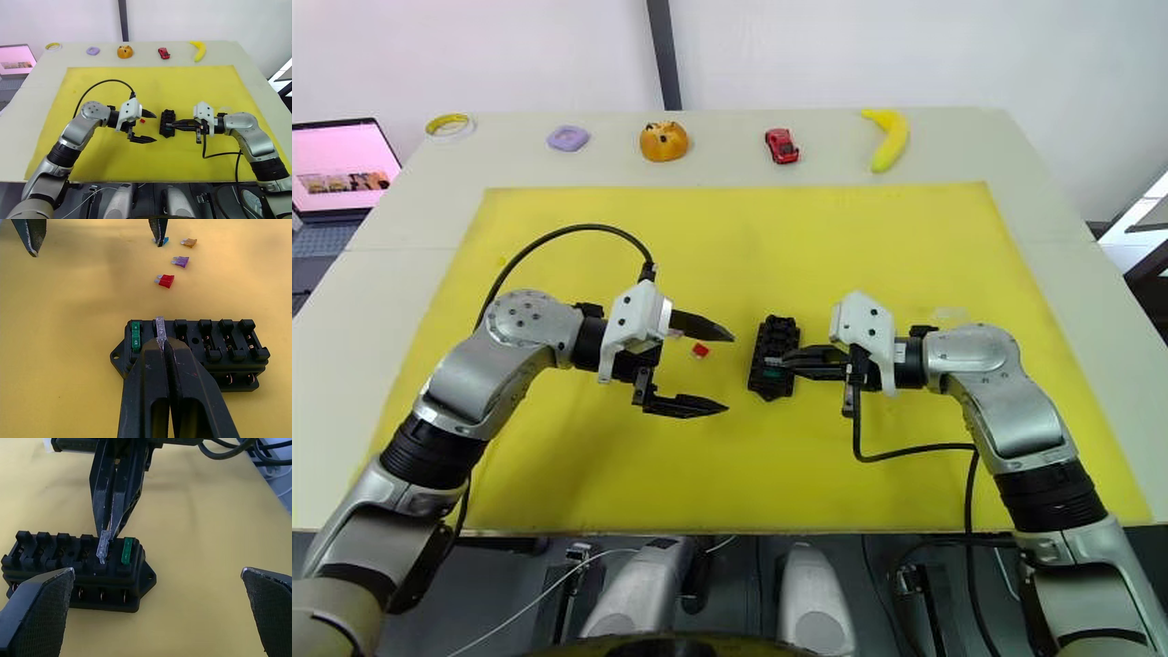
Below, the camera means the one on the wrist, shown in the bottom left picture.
**Question:** Estimate how far the green fuse seen at (127,551) lies from pixel (280,626) in the physical scene. In inches, please.
**Answer:** 3.9 inches

**Question:** Could you figure out which of pixel (280,626) and the green fuse seen at (127,551) is farther away?
**Answer:** The green fuse seen at (127,551)

**Question:** Quick one: depth of pixel (95,495)? In inches, please.
**Answer:** 6.6 inches

**Question:** i need the depth for pixel (112,566)
In inches, please.
**Answer:** 6.3 inches

